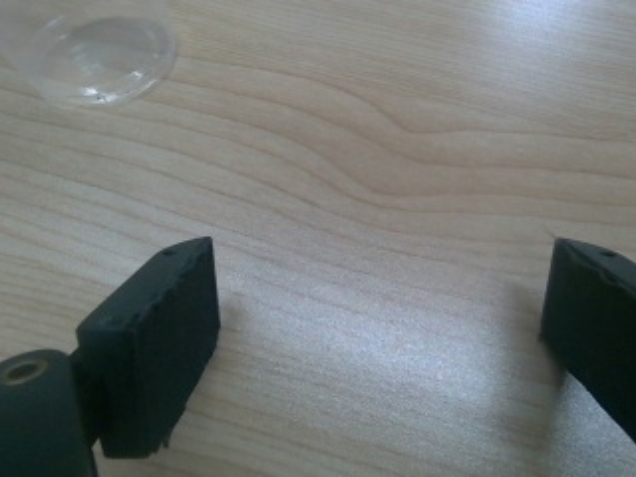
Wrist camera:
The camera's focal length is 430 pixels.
Is the spot at (72,60) farther from the camera than the spot at (235,458), or is it the other way around?
1) the spot at (235,458)
2) the spot at (72,60)
2)
Is the spot at (593,386) farther from the camera than the spot at (346,257), or is it the other way around?
1) the spot at (346,257)
2) the spot at (593,386)
1)
Is the spot at (523,112) farther from the camera than the spot at (452,336), or is it the other way around?
1) the spot at (452,336)
2) the spot at (523,112)
2)
Depth to the spot at (338,134), please.
1) 5.2in
2) 3.7in
3) 2.6in
1)
distance the spot at (523,112) and the spot at (452,336)
1) 3.1in
2) 2.0in
1)
